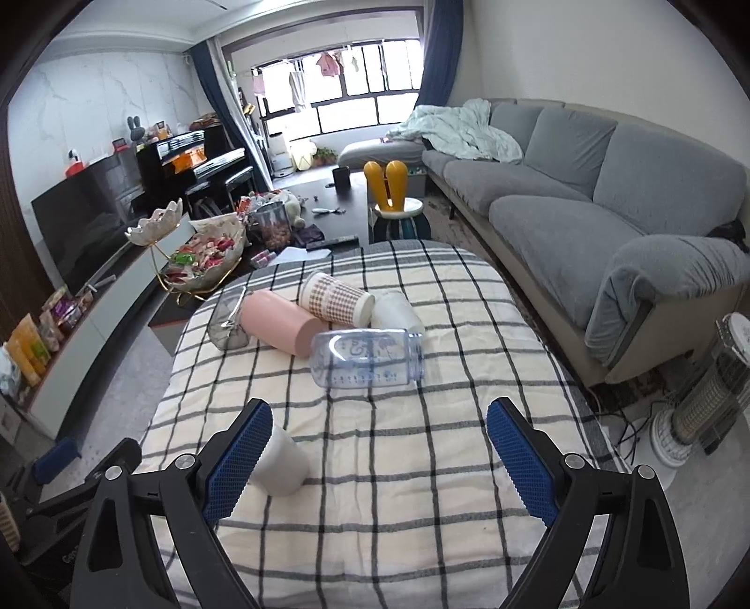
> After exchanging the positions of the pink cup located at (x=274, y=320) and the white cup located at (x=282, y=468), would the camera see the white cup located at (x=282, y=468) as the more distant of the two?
yes
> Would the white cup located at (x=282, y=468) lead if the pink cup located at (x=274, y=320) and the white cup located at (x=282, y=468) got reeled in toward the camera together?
yes
